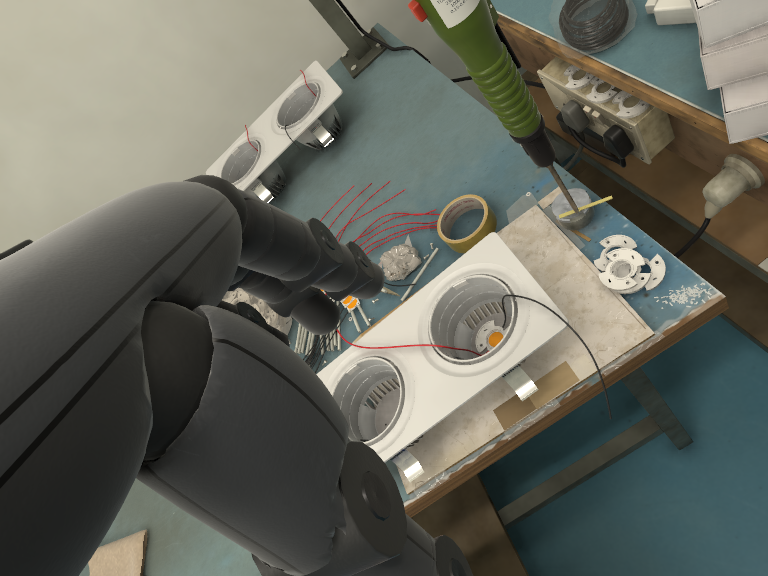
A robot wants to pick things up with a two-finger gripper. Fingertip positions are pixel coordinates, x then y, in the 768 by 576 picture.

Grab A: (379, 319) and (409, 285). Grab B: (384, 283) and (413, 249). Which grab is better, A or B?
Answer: B

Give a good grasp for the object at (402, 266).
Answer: [[386, 285], [415, 251]]

